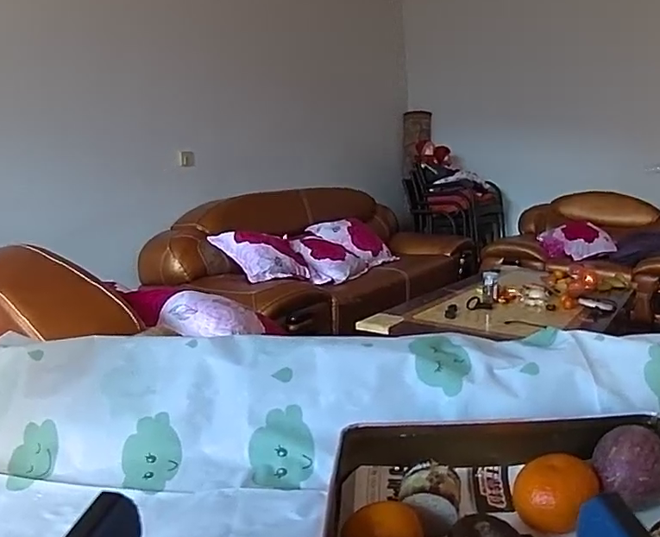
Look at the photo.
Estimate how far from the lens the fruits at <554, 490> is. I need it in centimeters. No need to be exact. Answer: Approximately 23 centimeters.
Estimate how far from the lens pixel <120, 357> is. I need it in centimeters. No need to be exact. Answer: Approximately 38 centimeters.
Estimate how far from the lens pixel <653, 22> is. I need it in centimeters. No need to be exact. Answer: Approximately 342 centimeters.
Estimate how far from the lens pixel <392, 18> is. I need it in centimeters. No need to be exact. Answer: Approximately 451 centimeters.
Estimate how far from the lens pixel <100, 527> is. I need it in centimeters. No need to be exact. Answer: Approximately 8 centimeters.
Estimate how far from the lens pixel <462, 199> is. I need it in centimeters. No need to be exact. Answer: Approximately 399 centimeters.
